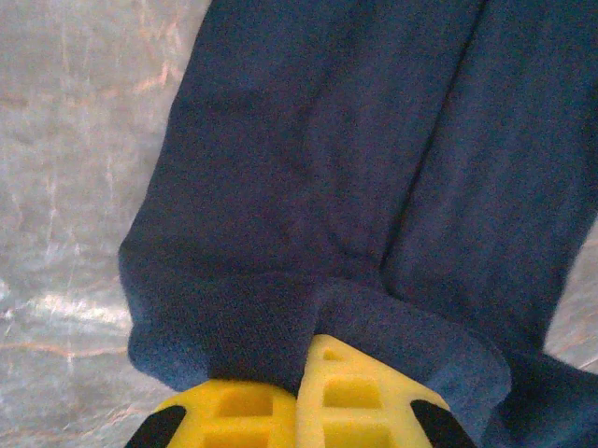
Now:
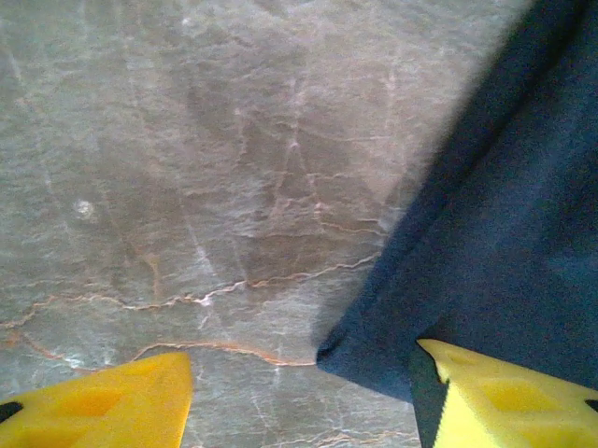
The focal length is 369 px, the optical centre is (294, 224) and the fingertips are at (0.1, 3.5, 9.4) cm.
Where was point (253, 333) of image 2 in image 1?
[47, 334]
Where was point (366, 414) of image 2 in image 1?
[147, 389]
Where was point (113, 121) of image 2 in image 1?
out of view
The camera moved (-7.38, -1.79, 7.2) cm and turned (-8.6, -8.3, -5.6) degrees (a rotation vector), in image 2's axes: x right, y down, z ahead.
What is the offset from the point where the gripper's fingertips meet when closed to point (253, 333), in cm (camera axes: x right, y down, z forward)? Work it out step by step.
Match in image 1: (47, 334)
Lens distortion: small
Without the rotation = (47, 334) rotated by (8.6, 8.3, 5.6) degrees = (117, 250)
Disparity in x = 117 - 253 = -136 px
Pixels from centre = 117 - 294 = -177 px
Depth = (focal length * move right - pixels from centre * move ahead) / disparity = (369 * (-7.38) - (-177) * 7.2) / (-136) = (-2723.22 - (-1274.4)) / (-136) = -1448.82 / (-136) = 10.7 cm
Right of the camera = (x - centre x) * depth / focal length = (253 - 294) * 10.7 / 369 = -1.2 cm
Down from the camera = (y - centre y) * depth / focal length = (333 - 224) * 10.7 / 369 = 3.2 cm
From the fingertips = (right, down, depth) - fingertips = (-1.2, 3.2, 10.7) - (0.1, 3.5, 9.4) = (-1.3, -0.3, 1.3) cm
Between the fingers? maybe
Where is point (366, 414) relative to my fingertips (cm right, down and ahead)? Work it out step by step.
Match in image 1: (147, 389)
Lens distortion: small
Without the rotation = (147, 389) rotated by (8.6, 8.3, 5.6) degrees = (200, 309)
Disparity in x = 200 - 366 = -166 px
Pixels from centre = 200 - 294 = -94 px
Depth = (focal length * move right - pixels from centre * move ahead) / disparity = (369 * (-7.38) - (-94) * 7.2) / (-166) = (-2723.22 - (-676.8)) / (-166) = -2046.42 / (-166) = 12.3 cm
Right of the camera = (x - centre x) * depth / focal length = (366 - 294) * 12.3 / 369 = 2.4 cm
Down from the camera = (y - centre y) * depth / focal length = (414 - 224) * 12.3 / 369 = 6.3 cm
From the fingertips = (right, down, depth) - fingertips = (2.4, 6.3, 12.3) - (0.1, 3.5, 9.4) = (2.3, 2.8, 2.9) cm
Between the fingers? no
